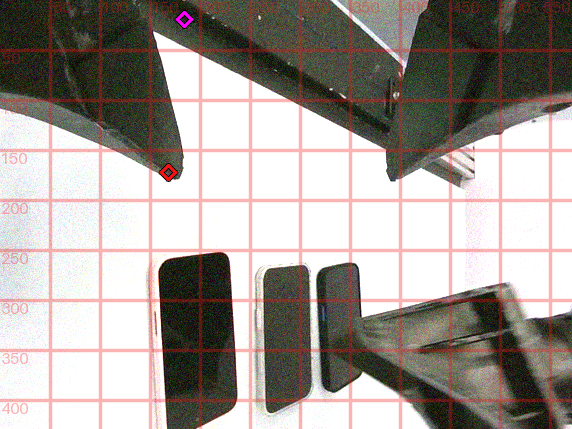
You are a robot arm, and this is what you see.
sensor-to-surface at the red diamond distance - 13 cm
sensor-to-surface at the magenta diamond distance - 32 cm
